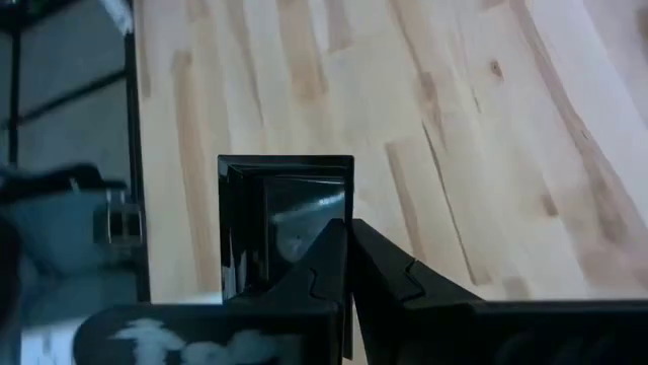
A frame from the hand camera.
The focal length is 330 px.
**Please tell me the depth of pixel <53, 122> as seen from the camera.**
Roughly 52.1 centimeters

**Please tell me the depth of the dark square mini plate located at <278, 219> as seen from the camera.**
Roughly 13.4 centimeters

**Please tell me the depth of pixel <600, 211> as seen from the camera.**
Roughly 28.0 centimeters

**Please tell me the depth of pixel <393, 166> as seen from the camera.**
Roughly 34.3 centimeters

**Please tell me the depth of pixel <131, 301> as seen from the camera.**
Roughly 40.7 centimeters

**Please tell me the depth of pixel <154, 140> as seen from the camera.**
Roughly 45.2 centimeters

